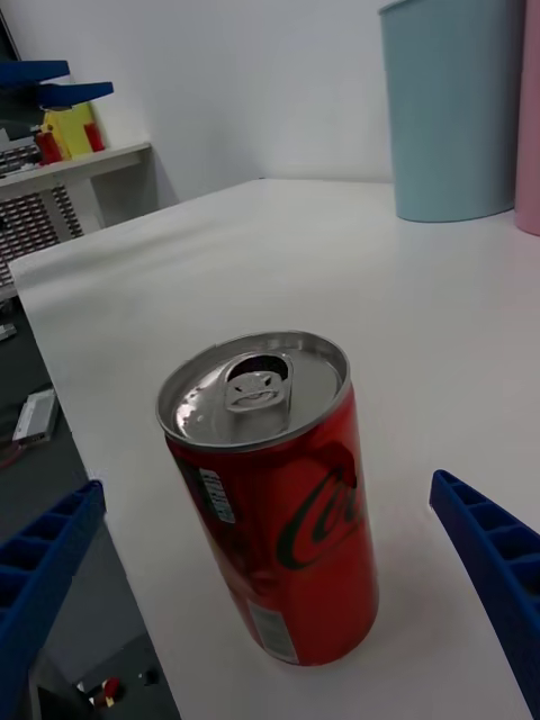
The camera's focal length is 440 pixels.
- The can width? Use cm.
- 4.6 cm.
- How much length does the can have? Use cm.
- 10.9 cm.
- How far is the can from me, looking through this camera? Use cm.
- 10.4 cm.
